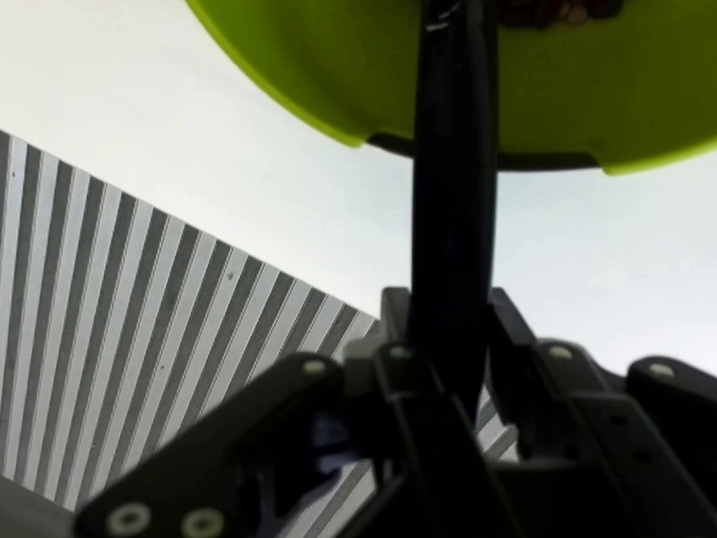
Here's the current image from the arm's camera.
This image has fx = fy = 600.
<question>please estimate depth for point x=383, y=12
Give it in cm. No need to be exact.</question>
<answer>19 centimeters</answer>
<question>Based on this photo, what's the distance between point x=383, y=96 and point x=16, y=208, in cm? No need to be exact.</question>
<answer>136 centimeters</answer>
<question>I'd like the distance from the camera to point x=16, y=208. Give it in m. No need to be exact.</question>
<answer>1.30 meters</answer>
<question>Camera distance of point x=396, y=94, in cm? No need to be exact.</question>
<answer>18 centimeters</answer>
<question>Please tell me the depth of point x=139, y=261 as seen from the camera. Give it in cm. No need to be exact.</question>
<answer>131 centimeters</answer>
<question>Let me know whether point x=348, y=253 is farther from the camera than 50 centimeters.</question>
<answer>no</answer>
